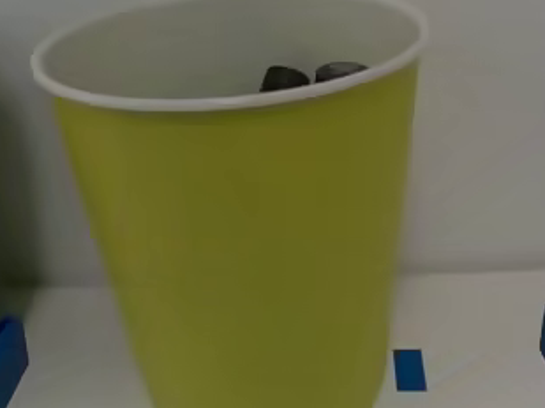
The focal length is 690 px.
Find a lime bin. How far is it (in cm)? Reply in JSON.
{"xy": [246, 269], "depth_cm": 32.1}
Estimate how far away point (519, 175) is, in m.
0.512
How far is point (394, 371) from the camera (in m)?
0.446
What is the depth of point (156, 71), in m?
0.446
